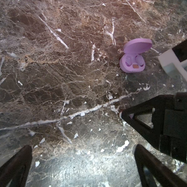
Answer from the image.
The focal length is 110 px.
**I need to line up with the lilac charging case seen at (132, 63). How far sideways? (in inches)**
4.4 in right

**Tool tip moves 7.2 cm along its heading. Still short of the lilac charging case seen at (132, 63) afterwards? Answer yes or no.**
yes

